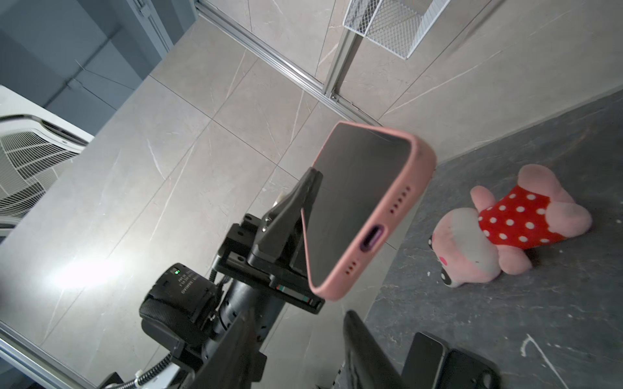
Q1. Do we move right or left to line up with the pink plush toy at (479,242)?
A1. Right!

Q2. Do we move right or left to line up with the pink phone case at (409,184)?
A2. Right!

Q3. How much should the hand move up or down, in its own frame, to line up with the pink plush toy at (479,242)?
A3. The gripper should go 11.7 cm down.

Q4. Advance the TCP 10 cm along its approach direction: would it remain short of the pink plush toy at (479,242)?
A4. Yes.

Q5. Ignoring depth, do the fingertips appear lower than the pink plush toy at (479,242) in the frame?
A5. Yes.

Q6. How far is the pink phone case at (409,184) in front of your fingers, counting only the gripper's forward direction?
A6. Estimated 0.5 cm.

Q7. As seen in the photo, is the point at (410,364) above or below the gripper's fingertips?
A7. In the photo, the point at (410,364) is below the gripper's fingertips.

